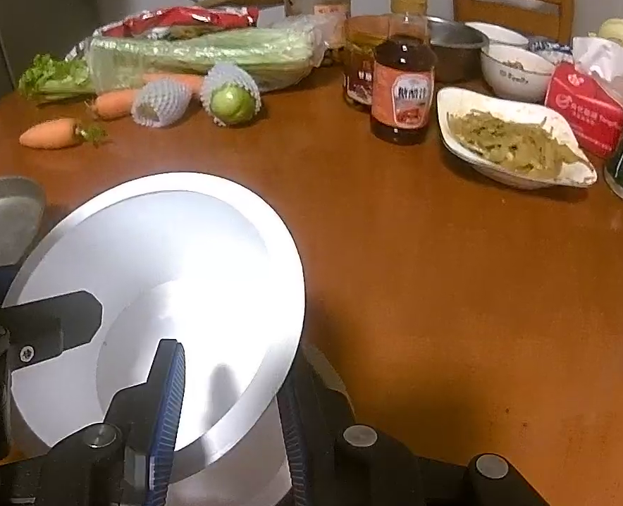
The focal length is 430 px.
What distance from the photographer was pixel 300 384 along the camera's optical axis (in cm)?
10.1

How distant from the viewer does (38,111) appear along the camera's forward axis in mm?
494

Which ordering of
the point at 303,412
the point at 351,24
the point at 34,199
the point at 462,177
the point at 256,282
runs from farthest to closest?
the point at 351,24 → the point at 462,177 → the point at 34,199 → the point at 256,282 → the point at 303,412

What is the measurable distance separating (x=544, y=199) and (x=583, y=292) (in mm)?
114

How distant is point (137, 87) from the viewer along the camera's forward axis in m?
0.478

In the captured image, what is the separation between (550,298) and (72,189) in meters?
0.419

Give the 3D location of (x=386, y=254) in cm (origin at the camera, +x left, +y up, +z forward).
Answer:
(-5.5, -0.1, 31.5)

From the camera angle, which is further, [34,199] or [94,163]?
[94,163]

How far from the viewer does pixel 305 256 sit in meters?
0.310

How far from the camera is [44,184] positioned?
36.7cm

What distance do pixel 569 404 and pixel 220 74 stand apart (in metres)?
0.422

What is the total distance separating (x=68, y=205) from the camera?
34.3 centimetres

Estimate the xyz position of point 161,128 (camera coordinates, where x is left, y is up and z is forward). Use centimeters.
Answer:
(16.2, 13.8, 44.3)

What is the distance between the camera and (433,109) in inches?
18.73

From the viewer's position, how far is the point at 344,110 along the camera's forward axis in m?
0.479

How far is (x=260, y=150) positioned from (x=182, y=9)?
0.832ft

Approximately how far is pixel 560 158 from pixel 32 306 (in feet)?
1.519

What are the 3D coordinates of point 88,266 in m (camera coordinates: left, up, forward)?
(0.084, -0.005, 0.149)

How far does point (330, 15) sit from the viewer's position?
469 millimetres

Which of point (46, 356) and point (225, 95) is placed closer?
point (46, 356)

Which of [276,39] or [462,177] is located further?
[276,39]

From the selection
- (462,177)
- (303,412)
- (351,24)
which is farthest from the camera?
(351,24)

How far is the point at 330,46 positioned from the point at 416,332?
0.377 m
